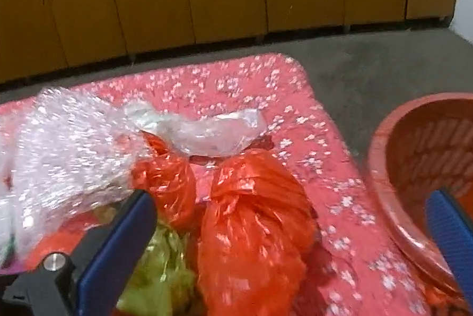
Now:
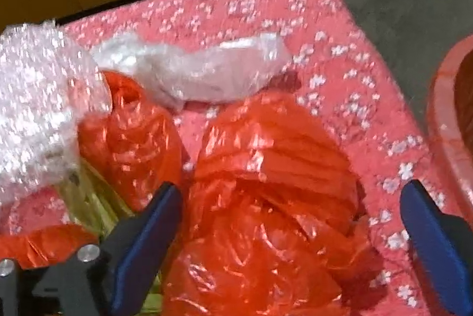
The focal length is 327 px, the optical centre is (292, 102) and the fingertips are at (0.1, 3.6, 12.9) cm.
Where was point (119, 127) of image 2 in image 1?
[155, 169]
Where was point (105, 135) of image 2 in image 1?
[145, 174]
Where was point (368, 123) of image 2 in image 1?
[321, 171]
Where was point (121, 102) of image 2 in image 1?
[155, 153]
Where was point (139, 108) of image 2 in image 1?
[168, 157]
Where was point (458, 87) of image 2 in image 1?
[394, 143]
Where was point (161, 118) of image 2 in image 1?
[184, 164]
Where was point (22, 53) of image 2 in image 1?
[71, 111]
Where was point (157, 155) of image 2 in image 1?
[181, 188]
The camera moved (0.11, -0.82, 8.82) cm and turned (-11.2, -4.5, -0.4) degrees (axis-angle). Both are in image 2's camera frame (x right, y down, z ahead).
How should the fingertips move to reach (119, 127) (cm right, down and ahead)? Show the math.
Match in image 1: (155, 169)
Lens distortion: large, but it mostly cancels out here
Without the rotation = (155, 169) rotated by (11.2, 4.5, 0.4) degrees = (186, 102)
Shift in x = 186 − 119 = 67 px
Pixels from centre = 186 − 292 = -106 px
Depth = (focal length × move right − pixels from centre × move ahead) ÷ shift = (327 × 0.11 − (-106) × 8.82) ÷ 67 = (35.97 − (-934.92)) ÷ 67 = 970.89 ÷ 67 = 14.5 cm
Right of the camera ≈ -8.5 cm
Down from the camera ≈ 1.2 cm
Offset = (right, down, depth) − fingertips = (-8.5, 1.2, 14.5) − (0.1, 3.6, 12.9) = (-8.6, -2.4, 1.6) cm
Between the fingers? no
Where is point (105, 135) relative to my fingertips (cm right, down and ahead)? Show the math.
Match in image 1: (145, 174)
Lens distortion: too large to triangulate
Depth ≈ 13.5 cm
Right of the camera ≈ -8.7 cm
Down from the camera ≈ 1.5 cm
Offset = (right, down, depth) − fingertips = (-8.7, 1.5, 13.5) − (0.1, 3.6, 12.9) = (-8.8, -2.1, 0.6) cm
Between the fingers? no
